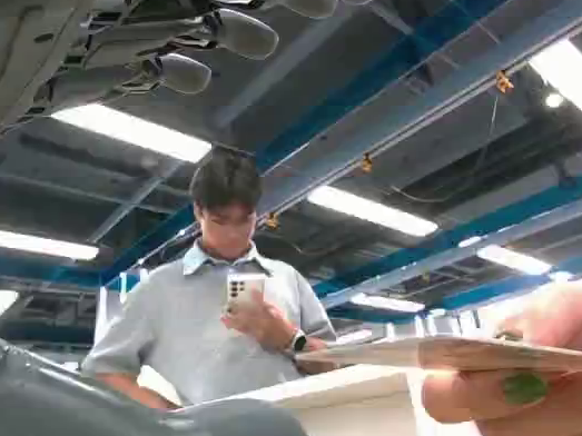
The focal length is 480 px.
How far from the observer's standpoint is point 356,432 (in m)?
0.69

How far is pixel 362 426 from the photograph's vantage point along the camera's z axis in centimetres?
68.4

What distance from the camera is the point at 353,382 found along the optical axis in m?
0.50

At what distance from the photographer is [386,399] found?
2.173ft
